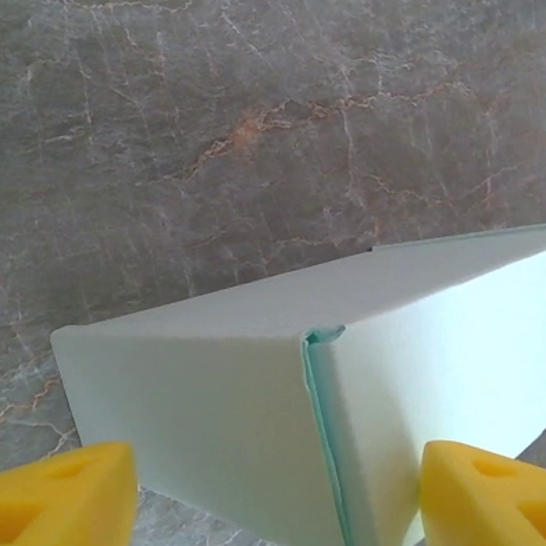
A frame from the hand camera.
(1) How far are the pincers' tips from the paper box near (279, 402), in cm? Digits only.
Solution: 1.3
